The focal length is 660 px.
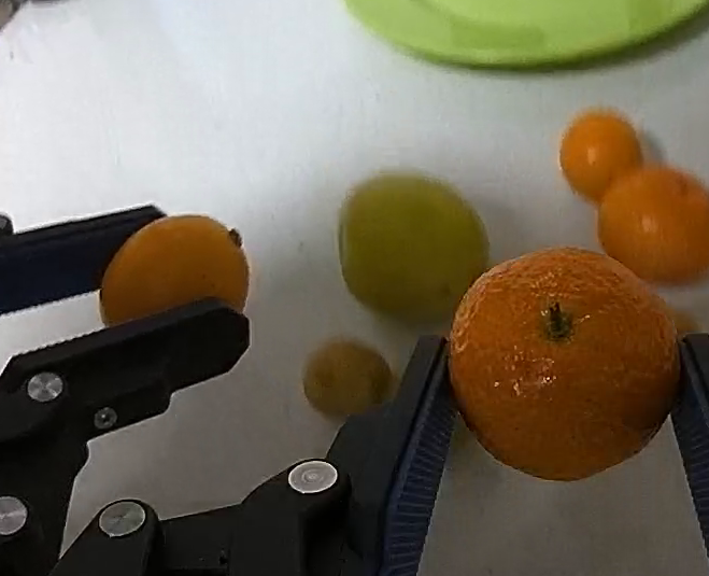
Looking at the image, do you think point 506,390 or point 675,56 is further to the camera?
point 675,56

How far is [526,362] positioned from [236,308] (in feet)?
0.252

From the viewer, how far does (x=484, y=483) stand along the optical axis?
0.644ft

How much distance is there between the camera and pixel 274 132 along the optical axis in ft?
1.033

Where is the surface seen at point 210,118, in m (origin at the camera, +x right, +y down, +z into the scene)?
(-0.079, -0.084, 0.338)

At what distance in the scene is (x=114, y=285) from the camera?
147 mm

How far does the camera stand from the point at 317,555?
3.07 inches

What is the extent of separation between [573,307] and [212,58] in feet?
1.080

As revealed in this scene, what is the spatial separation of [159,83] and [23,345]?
6.83 inches

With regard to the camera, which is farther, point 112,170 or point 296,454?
point 112,170

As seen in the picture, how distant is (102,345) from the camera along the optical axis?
4.76 inches

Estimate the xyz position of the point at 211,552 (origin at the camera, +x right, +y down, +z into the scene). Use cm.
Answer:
(-2.0, 3.4, 8.0)

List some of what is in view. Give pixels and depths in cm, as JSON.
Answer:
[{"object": "stemmed mandarin", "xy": [563, 376], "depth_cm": 9.5}, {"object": "green plate", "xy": [542, 8], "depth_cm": 30.7}, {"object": "large yellow-green pear", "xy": [408, 241], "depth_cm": 20.2}]

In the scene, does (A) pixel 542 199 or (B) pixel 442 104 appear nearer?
(A) pixel 542 199

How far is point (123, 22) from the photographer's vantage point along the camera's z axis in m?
0.439

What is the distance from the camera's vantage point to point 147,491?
9.09 inches

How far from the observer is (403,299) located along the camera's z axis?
20.9 centimetres

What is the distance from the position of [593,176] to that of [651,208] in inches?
1.39
